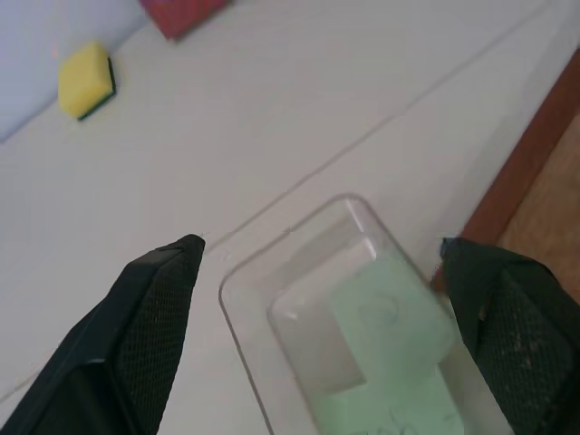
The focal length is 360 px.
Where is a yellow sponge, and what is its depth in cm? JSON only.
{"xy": [85, 80], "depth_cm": 45.5}
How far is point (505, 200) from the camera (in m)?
0.199
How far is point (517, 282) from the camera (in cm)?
6.8
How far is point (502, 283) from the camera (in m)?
0.071
